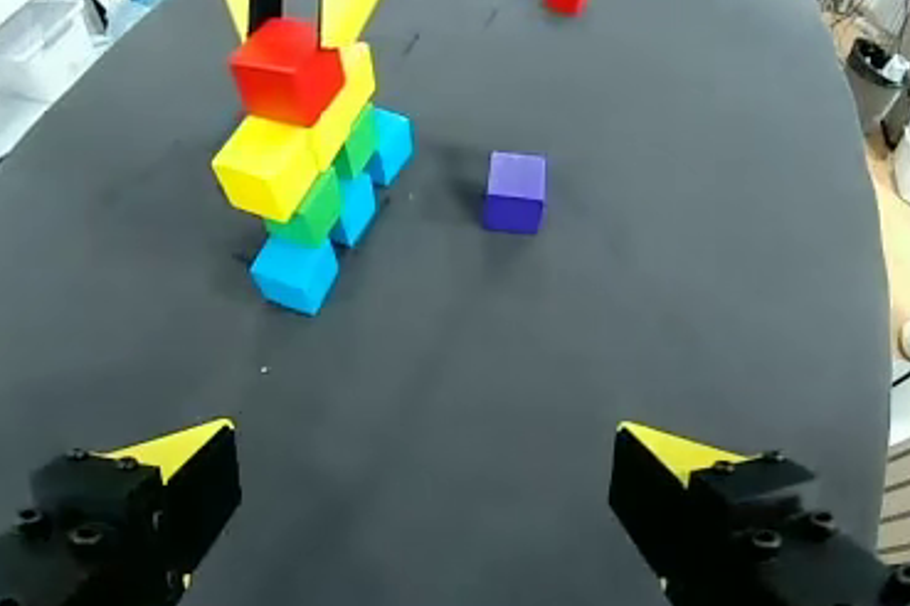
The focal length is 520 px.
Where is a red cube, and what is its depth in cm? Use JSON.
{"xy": [287, 80], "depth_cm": 17.2}
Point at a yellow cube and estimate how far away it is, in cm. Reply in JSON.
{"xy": [265, 168], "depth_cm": 19.7}
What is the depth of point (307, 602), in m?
0.178
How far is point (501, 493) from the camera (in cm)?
20.5
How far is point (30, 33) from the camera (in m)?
1.283
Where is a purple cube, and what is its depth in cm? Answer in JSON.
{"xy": [516, 178], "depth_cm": 26.3}
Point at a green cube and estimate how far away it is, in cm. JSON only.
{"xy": [314, 218], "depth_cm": 23.3}
